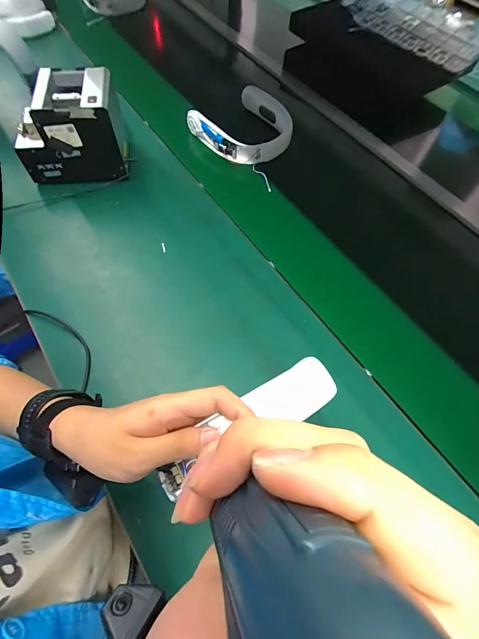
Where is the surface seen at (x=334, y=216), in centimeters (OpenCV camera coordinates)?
(43.7, -47.0, 149.2)

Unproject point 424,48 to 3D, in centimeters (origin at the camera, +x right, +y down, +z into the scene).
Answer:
(49.2, -71.9, 86.5)

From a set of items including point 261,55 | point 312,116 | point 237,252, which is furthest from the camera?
point 312,116

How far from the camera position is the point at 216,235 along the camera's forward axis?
61.9 centimetres

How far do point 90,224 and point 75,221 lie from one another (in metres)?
0.03

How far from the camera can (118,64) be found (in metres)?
1.23

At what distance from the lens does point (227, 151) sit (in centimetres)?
72.8

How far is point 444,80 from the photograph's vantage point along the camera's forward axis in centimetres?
92.6

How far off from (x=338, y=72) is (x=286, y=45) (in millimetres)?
239

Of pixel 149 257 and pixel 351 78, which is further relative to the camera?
pixel 351 78

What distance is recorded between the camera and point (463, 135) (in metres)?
1.38

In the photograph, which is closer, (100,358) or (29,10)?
(100,358)

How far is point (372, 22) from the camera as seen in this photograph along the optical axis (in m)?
0.90

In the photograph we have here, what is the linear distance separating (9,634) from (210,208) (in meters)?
0.63

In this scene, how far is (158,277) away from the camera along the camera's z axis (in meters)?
0.59

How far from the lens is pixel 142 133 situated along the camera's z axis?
73.6 cm

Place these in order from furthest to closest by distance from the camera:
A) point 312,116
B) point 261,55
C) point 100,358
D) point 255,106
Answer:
point 312,116, point 261,55, point 255,106, point 100,358

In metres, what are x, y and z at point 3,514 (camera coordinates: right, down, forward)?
(-0.206, 0.170, 0.284)

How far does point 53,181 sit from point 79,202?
0.235ft

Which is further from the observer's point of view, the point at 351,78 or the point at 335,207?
the point at 335,207

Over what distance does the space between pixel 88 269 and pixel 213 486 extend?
0.57 m

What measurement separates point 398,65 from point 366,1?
205 mm

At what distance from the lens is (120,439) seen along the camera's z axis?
253 mm
